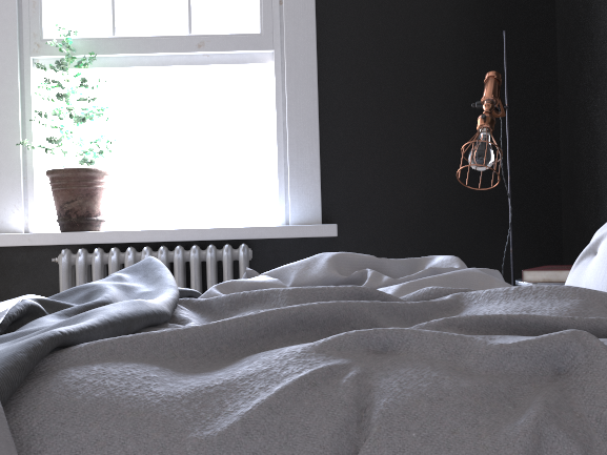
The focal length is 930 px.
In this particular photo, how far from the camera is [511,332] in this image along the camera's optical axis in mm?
1711

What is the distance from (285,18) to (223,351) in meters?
3.83

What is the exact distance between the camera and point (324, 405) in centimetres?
132

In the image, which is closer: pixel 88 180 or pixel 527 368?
pixel 527 368

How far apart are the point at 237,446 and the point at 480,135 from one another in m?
2.92

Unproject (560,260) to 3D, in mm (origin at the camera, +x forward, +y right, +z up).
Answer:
(5400, 1478, -188)

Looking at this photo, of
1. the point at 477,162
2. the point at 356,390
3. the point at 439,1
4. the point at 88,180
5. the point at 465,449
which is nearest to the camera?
the point at 465,449

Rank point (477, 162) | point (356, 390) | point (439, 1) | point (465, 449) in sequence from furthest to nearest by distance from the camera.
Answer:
point (439, 1) → point (477, 162) → point (356, 390) → point (465, 449)

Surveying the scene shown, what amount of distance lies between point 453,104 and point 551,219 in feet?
2.85

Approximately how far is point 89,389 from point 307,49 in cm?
407

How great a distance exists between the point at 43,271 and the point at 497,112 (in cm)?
270

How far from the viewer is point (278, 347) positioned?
5.60 feet

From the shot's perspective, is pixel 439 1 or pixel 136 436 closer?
pixel 136 436

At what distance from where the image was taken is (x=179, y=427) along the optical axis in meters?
1.27

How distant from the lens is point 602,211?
4.75 metres

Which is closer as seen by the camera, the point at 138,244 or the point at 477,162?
the point at 477,162

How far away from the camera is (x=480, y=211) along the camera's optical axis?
5384mm

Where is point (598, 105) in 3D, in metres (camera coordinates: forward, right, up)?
(4.76, 1.49, 0.62)

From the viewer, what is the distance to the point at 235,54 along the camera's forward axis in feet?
17.3

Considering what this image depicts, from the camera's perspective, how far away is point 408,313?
6.27ft

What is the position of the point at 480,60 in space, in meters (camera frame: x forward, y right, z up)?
(5.39, 1.02, 0.96)

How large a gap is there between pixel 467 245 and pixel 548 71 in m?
1.10

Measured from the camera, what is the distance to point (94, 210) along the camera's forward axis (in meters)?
5.04
